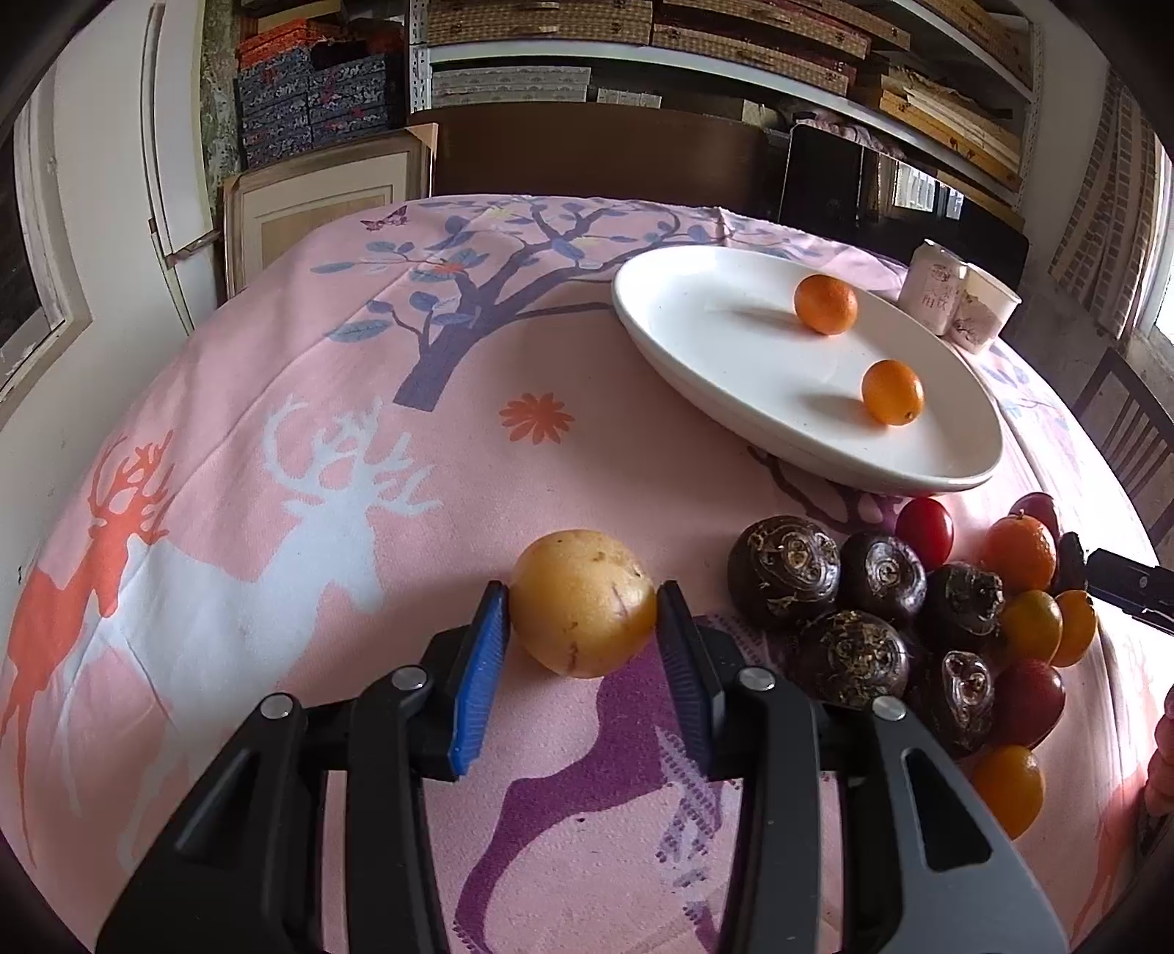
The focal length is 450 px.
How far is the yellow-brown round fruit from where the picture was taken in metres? Estimated at 0.108 m.
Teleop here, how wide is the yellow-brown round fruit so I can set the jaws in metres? Looks like 0.038 m.
